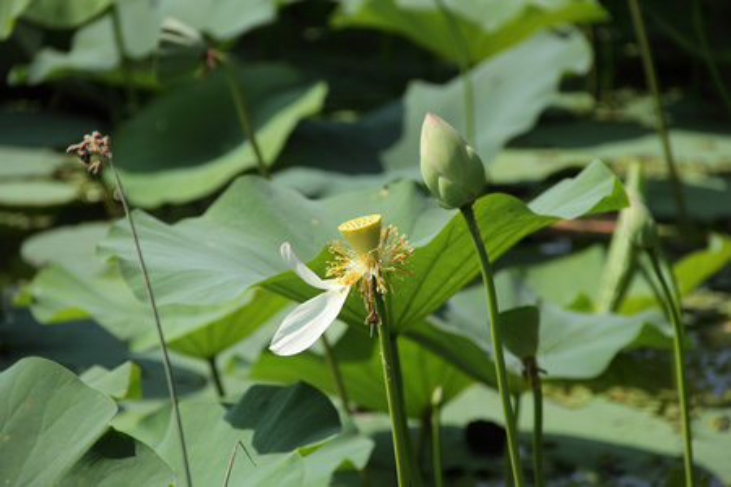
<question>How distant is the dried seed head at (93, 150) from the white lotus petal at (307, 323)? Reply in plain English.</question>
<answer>The estimated distance from the dried seed head at (93, 150) to the white lotus petal at (307, 323) is 0.24 m.</answer>
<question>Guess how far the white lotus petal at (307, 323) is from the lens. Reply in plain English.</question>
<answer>The white lotus petal at (307, 323) lies at roughly 1.08 m from the camera.</answer>
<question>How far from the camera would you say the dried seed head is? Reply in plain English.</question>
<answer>From the lens, the dried seed head is about 1.14 m away.</answer>
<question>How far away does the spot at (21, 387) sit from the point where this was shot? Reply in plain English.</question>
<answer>Looking through the camera, the spot at (21, 387) is about 1.33 m away.</answer>
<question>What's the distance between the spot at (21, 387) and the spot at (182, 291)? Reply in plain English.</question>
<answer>A string stretched from the spot at (21, 387) to the spot at (182, 291) would measure 0.19 m.</answer>
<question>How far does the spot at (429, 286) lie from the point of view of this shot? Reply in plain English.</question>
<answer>Relative to the camera, the spot at (429, 286) sits at a depth of 1.39 m.</answer>
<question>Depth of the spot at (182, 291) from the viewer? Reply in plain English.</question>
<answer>In this image, the depth of the spot at (182, 291) is roughly 1.40 m.</answer>
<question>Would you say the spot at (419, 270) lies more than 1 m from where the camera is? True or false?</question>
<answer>true</answer>
